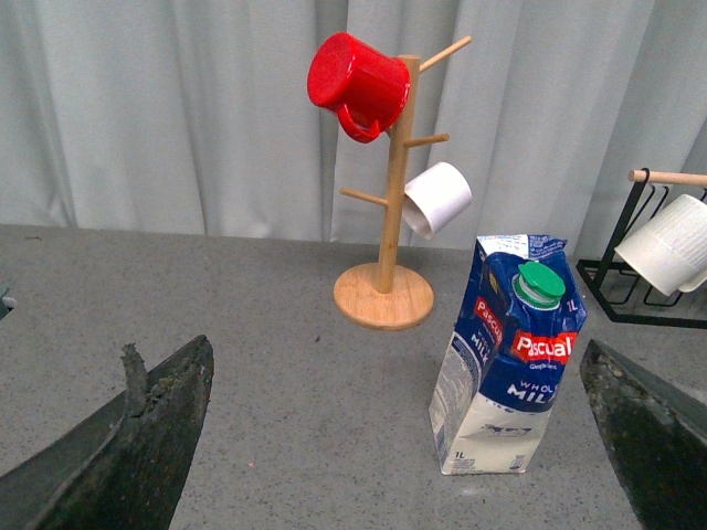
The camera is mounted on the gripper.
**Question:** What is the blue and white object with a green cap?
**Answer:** A milk carton

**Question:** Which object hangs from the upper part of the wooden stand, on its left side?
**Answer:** The red mug

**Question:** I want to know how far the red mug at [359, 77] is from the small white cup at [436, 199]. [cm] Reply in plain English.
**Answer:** Roughly 17.4 cm.

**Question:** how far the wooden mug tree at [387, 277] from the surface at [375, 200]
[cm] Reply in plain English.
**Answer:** My estimate is 11.5 cm.

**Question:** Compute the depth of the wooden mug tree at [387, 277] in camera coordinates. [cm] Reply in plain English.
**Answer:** The camera is 56.2 cm from the wooden mug tree at [387, 277].

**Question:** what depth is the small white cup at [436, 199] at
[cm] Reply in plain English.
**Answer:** About 49.7 cm from the camera.

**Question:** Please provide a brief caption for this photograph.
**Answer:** Mugs and a carton on a grey tabletop

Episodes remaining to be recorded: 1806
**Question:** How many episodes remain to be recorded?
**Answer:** 1806 episodes

